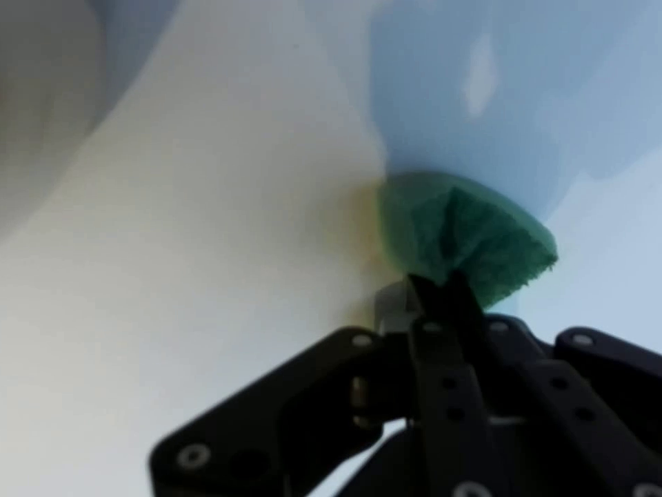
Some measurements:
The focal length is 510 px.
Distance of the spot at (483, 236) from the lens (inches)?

Roughly 6.2 in from the viewpoint.

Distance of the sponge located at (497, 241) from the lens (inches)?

Roughly 6.2 in from the viewpoint.

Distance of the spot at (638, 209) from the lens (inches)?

Roughly 7.2 in from the viewpoint.

